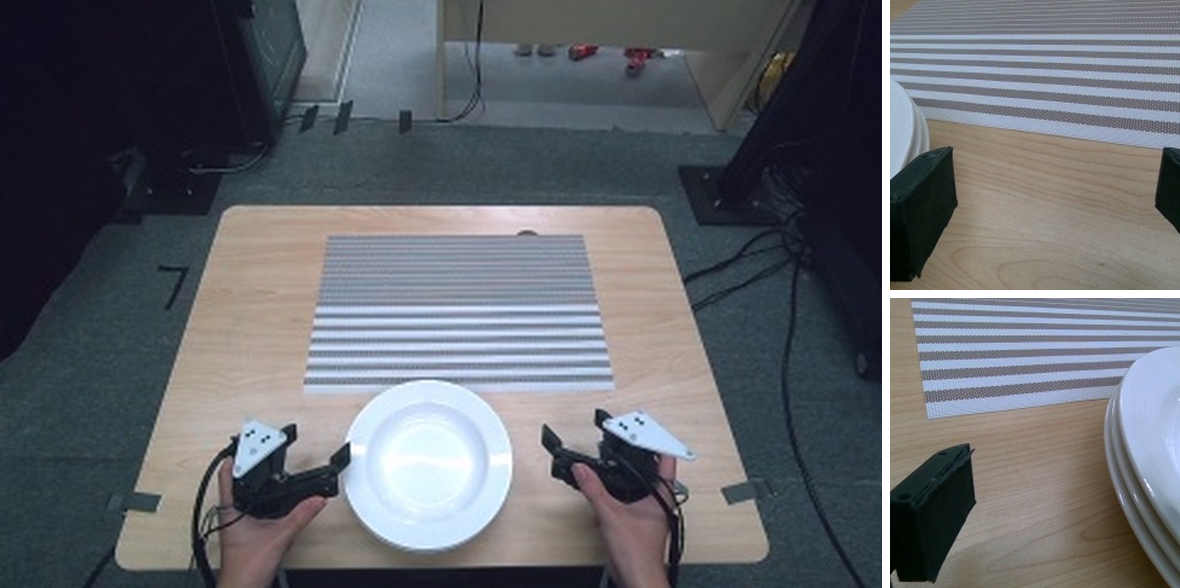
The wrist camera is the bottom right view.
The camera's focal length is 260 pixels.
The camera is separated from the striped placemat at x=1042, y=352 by 240 mm.
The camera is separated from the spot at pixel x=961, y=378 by 200 mm.
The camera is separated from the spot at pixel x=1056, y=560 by 132 mm.
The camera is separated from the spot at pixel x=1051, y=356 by 239 mm.
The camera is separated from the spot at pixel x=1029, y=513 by 145 mm.
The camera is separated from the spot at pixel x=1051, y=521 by 144 mm.
